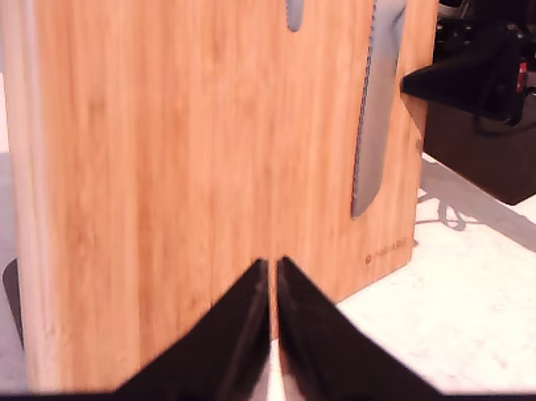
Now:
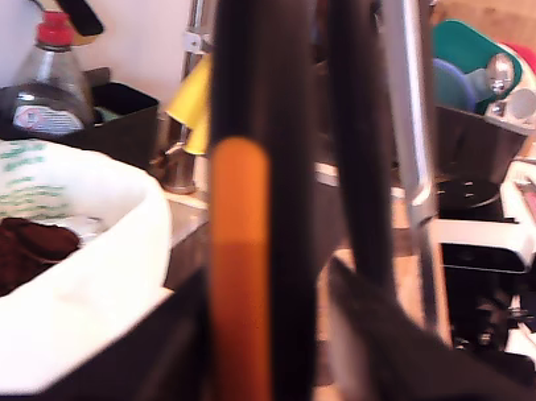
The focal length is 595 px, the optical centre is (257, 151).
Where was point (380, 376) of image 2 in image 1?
on the gripper
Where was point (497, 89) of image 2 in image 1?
out of view
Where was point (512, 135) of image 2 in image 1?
out of view
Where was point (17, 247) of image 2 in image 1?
out of view
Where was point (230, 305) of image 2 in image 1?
moved
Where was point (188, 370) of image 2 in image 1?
on the gripper
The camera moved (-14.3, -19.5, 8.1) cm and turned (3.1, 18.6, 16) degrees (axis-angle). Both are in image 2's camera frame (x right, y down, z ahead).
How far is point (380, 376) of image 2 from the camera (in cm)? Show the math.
Same point in image 1: it moves with the camera, so can't triangulate
Depth by eye ≈ 8.8 cm
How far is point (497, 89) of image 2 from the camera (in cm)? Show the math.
Same point in image 1: out of view, so can't triangulate
Depth by eye ≈ 88.9 cm
